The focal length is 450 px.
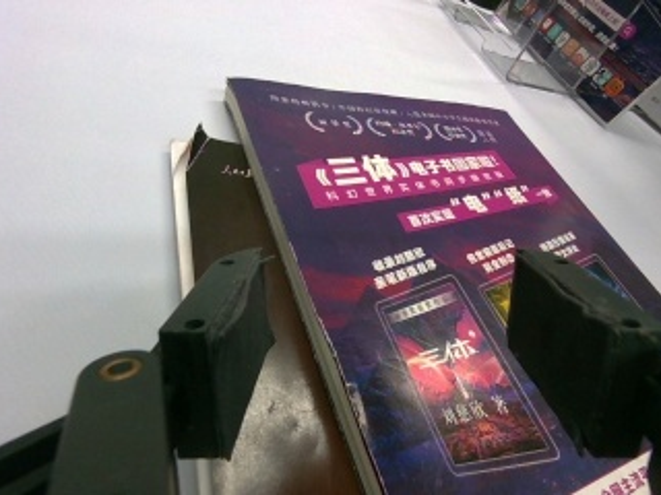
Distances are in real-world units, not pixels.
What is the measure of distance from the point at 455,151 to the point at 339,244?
10.9 cm

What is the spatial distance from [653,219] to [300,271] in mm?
276

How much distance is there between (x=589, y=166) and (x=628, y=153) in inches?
3.00

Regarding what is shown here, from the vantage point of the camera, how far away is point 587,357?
7.3cm

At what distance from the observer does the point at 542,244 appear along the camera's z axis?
8.33 inches

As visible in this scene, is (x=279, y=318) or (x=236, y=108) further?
(x=236, y=108)

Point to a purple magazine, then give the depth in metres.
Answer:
(412, 236), 0.182 metres

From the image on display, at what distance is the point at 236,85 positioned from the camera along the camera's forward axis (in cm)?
20.5

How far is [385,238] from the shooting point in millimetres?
176

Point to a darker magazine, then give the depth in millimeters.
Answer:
(228, 229), 159 millimeters

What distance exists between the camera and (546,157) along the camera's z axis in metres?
0.297

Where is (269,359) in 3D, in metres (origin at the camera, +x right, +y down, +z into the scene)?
(-0.018, 0.033, 0.134)

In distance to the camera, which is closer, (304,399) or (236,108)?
(304,399)

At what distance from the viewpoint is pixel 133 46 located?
216 mm

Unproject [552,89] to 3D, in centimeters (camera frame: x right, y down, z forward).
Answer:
(19.5, -13.8, 38.1)

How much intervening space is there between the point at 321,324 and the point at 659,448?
9.1 centimetres

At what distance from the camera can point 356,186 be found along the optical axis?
0.190 m

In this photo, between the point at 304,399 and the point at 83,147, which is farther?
the point at 83,147

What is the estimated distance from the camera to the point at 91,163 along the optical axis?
164mm
